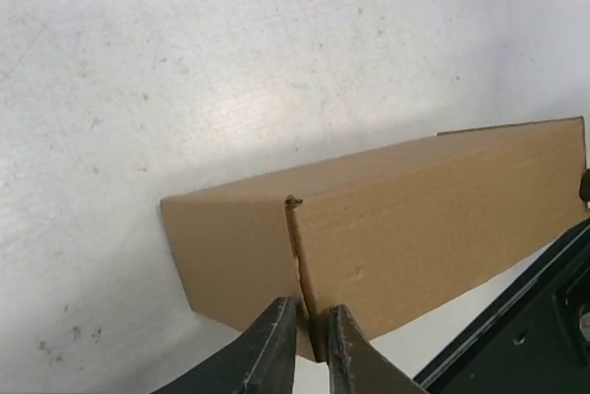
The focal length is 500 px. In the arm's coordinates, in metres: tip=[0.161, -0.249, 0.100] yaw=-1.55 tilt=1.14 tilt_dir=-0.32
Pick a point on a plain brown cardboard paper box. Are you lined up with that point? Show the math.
Plain brown cardboard paper box: at (387, 230)
Going straight down, the gripper lands at: (309, 313)
Gap right in the image ≈ 0.023 m
Gap up in the image ≈ 0.027 m
Image right, in the arm's axes = (cos(yaw), sin(yaw)) = (cos(-1.55), sin(-1.55)) = (0.021, -1.000)
Image up, in the arm's axes = (-sin(yaw), cos(yaw)) = (1.000, 0.021)
Move = gap right × image right + gap up × image up = 0.023 × (0.021, -1.000) + 0.027 × (1.000, 0.021) = (0.027, -0.022) m
New position = tip + move = (0.161, -0.249) + (0.027, -0.022) = (0.188, -0.271) m
Distance to move = √(0.027² + (-0.022)²) = 0.035 m
Lined up (within 0.02 m)? 0.035 ≥ 0.02, so no
